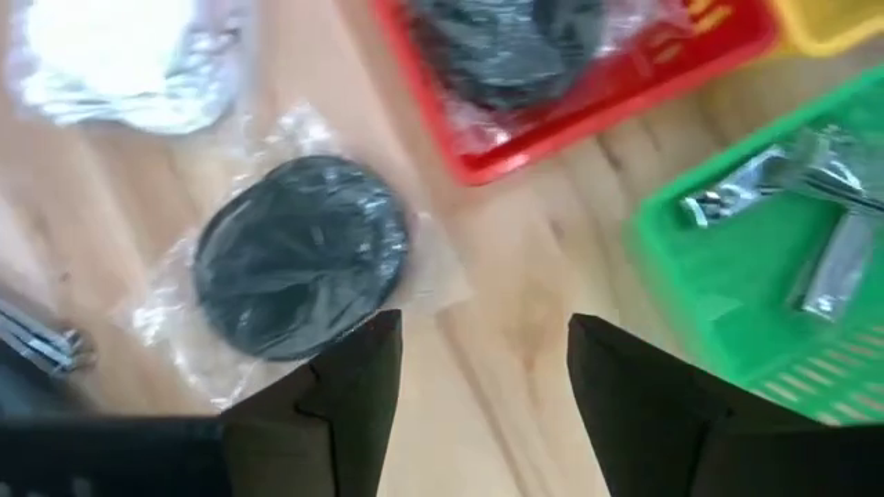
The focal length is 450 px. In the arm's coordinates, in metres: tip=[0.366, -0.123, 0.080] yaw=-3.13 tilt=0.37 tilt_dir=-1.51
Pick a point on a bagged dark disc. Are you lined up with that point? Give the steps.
Bagged dark disc: at (301, 250)
Going straight down, the gripper lands at: (472, 294)
Offset right in the picture ≈ -0.074 m
Offset up in the picture ≈ 0.020 m
Picture right, in the arm's axes = (cos(yaw), sin(yaw)) = (cos(-3.13), sin(-3.13)) = (-1.000, -0.012)
Picture up, in the arm's axes = (-sin(yaw), cos(yaw)) = (0.012, -1.000)
Move = offset right × picture right + offset up × picture up = -0.074 × (-1.000, -0.012) + 0.020 × (0.012, -1.000) = (0.074, -0.019) m
New position = tip + move = (0.366, -0.123) + (0.074, -0.019) = (0.440, -0.142) m
Distance to move = √(0.074² + (-0.019)²) = 0.076 m
Lined up (within 0.02 m)? 0.076 ≥ 0.02, so no
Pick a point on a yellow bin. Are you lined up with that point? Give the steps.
Yellow bin: at (826, 25)
Going straight down, the gripper lands at: (472, 294)
Offset right in the picture ≈ 0.113 m
Offset up in the picture ≈ 0.093 m
Picture right, in the arm's axes = (cos(yaw), sin(yaw)) = (cos(-3.13), sin(-3.13)) = (-1.000, -0.012)
Picture up, in the arm's axes = (-sin(yaw), cos(yaw)) = (0.012, -1.000)
Move = offset right × picture right + offset up × picture up = 0.113 × (-1.000, -0.012) + 0.093 × (0.012, -1.000) = (-0.112, -0.094) m
New position = tip + move = (0.366, -0.123) + (-0.112, -0.094) = (0.254, -0.217) m
Distance to move = √((-0.112)² + (-0.094)²) = 0.146 m
Lined up (within 0.02 m)? 0.146 ≥ 0.02, so no
